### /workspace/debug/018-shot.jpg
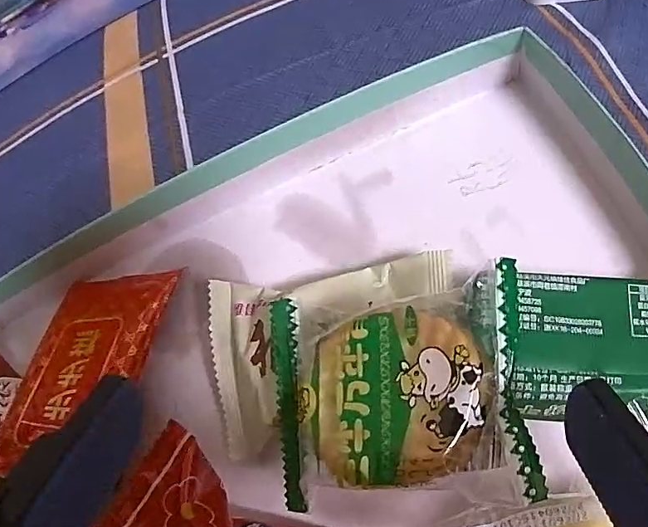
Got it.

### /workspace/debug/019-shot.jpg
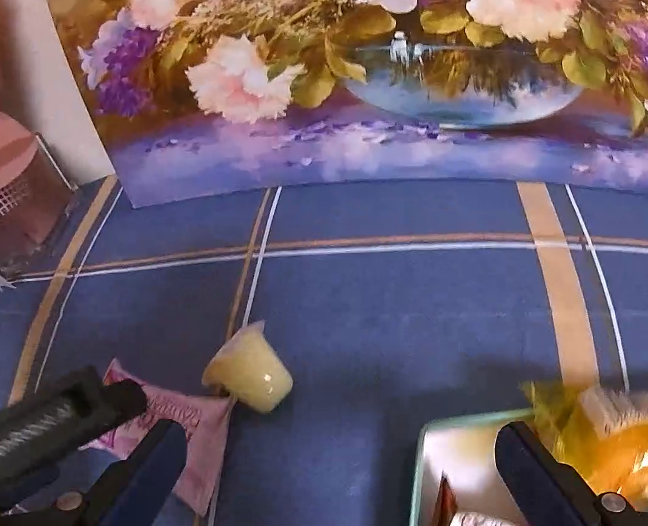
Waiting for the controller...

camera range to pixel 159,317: 25.2 centimetres
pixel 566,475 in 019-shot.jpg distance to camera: 6.3 centimetres
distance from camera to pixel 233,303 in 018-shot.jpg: 18.6 centimetres
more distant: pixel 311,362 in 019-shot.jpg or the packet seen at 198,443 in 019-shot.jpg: Pixel 311,362 in 019-shot.jpg
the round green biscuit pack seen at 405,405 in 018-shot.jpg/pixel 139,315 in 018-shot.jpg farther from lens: Pixel 139,315 in 018-shot.jpg
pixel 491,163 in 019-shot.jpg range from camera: 25.8 centimetres
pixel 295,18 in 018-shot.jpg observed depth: 25.5 centimetres
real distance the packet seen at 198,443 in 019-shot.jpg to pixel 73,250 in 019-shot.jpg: 29.2 centimetres
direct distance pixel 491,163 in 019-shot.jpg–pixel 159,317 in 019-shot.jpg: 27.3 centimetres
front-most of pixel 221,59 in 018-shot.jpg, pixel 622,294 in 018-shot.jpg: Pixel 622,294 in 018-shot.jpg
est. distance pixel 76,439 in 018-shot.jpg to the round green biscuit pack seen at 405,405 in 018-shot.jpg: 7.8 centimetres
